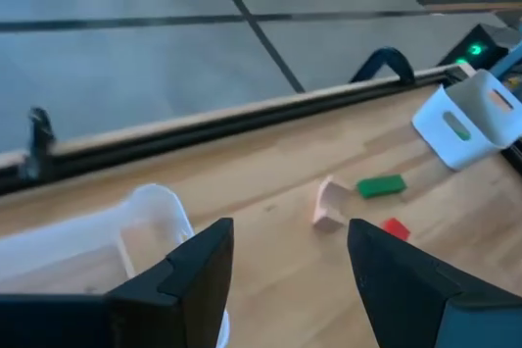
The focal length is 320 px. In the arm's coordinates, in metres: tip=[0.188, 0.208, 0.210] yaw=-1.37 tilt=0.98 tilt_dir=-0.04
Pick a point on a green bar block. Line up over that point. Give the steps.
Green bar block: at (384, 185)
Spot straight below the gripper: (198, 331)
Gap right in the picture: about 0.237 m
Gap up in the picture: about 0.197 m
Picture right, in the arm's axes = (cos(yaw), sin(yaw)) = (cos(-1.37), sin(-1.37)) = (0.199, -0.980)
Picture up, in the arm's axes = (-sin(yaw), cos(yaw)) = (0.980, 0.199)
Move = gap right * picture right + gap up * picture up = 0.237 * (0.199, -0.980) + 0.197 * (0.980, 0.199) = (0.240, -0.193) m
Target = tip + move = (0.188, 0.208) + (0.240, -0.193) = (0.428, 0.015) m
Length of the move = sqrt(0.240^2 + (-0.193)^2) = 0.308 m
Lined up to begin with (within 0.02 m)? 0.308 >= 0.02, so no
